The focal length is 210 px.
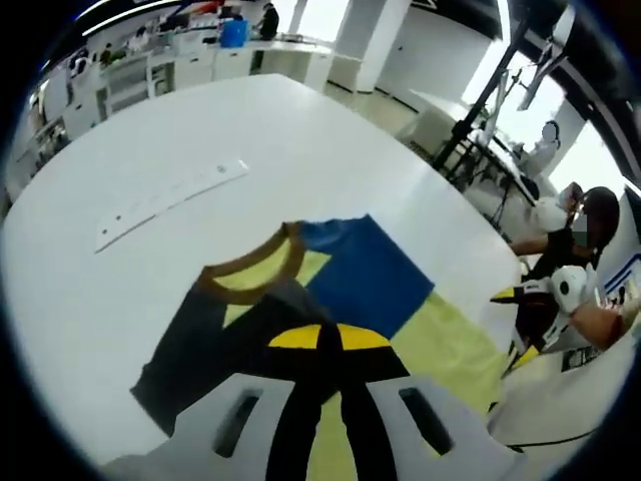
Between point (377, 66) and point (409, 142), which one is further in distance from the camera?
point (377, 66)

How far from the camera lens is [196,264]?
22.1cm

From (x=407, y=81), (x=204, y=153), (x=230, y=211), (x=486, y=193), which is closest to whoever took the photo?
(x=230, y=211)

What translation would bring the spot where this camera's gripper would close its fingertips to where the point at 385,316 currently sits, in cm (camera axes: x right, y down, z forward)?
(7.1, 4.7, 11.6)

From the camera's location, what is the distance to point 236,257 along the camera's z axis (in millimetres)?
241

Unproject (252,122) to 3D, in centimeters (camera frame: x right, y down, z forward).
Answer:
(-17.8, -26.7, 42.7)

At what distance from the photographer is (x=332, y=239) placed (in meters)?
0.288

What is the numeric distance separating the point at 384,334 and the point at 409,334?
0.128 ft

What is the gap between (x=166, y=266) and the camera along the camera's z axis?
205mm

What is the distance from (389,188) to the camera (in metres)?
0.400

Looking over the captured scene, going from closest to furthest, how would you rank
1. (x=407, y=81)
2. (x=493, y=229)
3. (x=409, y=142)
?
(x=493, y=229) → (x=409, y=142) → (x=407, y=81)

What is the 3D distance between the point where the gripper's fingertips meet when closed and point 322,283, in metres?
0.123

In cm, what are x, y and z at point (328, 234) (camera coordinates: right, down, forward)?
(-0.1, -0.2, 29.1)

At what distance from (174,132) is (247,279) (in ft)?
1.340

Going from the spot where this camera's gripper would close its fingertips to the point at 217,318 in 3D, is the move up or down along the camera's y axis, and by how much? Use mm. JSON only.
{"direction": "down", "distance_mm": 35}

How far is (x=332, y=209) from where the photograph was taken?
0.328 metres

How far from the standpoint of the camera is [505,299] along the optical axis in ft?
0.844

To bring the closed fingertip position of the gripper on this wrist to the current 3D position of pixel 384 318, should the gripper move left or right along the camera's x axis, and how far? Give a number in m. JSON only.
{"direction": "right", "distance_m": 0.069}

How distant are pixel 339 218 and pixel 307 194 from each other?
64 mm

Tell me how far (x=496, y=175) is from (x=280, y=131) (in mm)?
1925

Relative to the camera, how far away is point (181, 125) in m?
0.372

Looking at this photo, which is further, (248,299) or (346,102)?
(346,102)

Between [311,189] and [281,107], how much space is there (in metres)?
0.343

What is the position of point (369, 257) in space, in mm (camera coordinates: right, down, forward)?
(54, 28, 283)

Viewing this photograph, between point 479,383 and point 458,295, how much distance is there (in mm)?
160

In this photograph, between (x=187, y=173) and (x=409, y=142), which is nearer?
(x=187, y=173)

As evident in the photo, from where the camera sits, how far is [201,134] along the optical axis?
1.194ft
